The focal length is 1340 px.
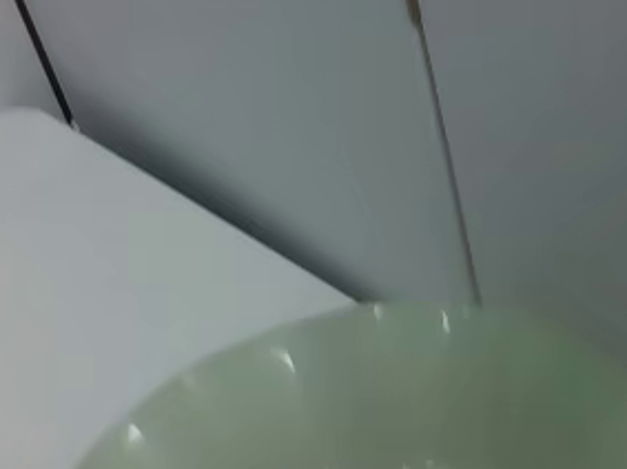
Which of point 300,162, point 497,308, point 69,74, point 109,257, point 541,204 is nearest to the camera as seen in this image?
point 541,204

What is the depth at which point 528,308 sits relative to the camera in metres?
0.485

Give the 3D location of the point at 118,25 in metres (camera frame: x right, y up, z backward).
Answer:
(-0.097, 0.104, -0.683)

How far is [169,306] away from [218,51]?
0.389 feet

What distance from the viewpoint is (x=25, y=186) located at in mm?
732

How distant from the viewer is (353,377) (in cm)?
49.4

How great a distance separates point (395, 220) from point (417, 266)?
2.2 cm

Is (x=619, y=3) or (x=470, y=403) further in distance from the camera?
(x=470, y=403)

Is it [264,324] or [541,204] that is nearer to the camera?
[541,204]

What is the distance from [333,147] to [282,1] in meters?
0.065

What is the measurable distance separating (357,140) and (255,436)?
0.124 metres

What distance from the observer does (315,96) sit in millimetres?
539

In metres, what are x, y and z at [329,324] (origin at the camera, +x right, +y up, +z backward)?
(0.006, -0.033, -0.500)

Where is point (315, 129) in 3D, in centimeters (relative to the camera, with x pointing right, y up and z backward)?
(0.1, 4.4, -55.6)

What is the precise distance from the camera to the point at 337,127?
53.6 centimetres

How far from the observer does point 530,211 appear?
0.449m

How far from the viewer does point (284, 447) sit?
490 millimetres

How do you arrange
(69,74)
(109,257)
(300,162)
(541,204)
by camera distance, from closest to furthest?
(541,204) → (300,162) → (109,257) → (69,74)

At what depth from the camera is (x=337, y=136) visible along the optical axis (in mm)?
540

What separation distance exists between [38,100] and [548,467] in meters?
0.466

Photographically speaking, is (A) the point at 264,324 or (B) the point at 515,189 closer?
(B) the point at 515,189

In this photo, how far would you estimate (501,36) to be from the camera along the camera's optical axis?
1.338 feet

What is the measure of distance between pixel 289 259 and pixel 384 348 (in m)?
0.167
